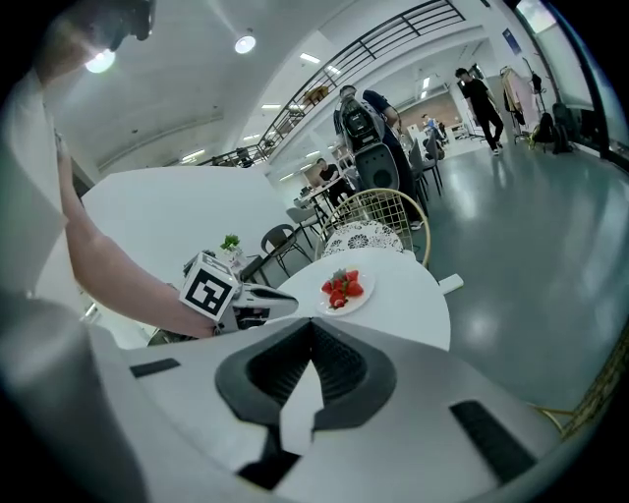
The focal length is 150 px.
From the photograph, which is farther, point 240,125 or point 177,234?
point 240,125

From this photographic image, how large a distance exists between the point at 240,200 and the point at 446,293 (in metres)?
3.69

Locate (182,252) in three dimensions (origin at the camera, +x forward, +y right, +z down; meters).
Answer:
(2.102, -2.314, 0.093)

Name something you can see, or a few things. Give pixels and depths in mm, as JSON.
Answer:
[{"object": "strawberries", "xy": [341, 288], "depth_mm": 324}]

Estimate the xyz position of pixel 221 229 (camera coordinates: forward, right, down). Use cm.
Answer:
(267.0, -184.4, -36.5)

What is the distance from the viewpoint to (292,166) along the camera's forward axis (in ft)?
14.58

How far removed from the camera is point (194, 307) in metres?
0.17

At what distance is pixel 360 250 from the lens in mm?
462

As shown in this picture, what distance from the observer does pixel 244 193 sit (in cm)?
319.6

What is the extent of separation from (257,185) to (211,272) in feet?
12.93

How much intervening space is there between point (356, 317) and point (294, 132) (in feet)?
17.17

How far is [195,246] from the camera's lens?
89.57 inches

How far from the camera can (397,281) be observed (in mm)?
281

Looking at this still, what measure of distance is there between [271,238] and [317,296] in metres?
2.03

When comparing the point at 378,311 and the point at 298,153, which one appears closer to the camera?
the point at 378,311

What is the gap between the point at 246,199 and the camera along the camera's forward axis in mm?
3188

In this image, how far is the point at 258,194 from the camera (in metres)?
3.46

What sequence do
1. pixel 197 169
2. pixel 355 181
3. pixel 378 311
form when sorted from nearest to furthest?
1. pixel 378 311
2. pixel 355 181
3. pixel 197 169
